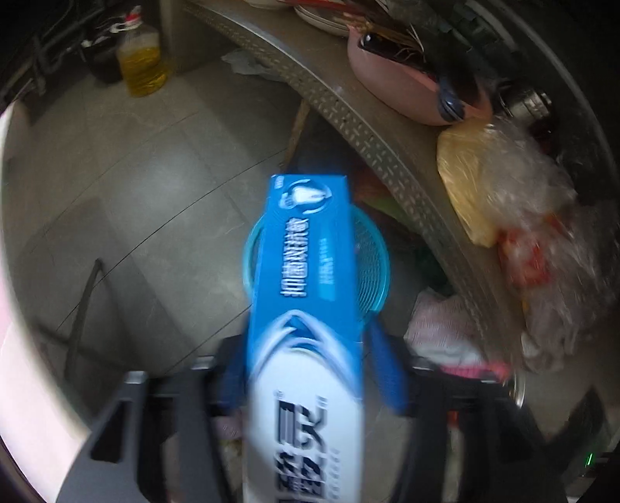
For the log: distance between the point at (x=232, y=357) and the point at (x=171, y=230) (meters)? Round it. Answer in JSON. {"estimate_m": 0.55}
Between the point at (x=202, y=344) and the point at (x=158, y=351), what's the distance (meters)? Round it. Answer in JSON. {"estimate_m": 0.12}
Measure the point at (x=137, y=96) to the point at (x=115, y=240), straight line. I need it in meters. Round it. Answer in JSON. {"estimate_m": 0.56}
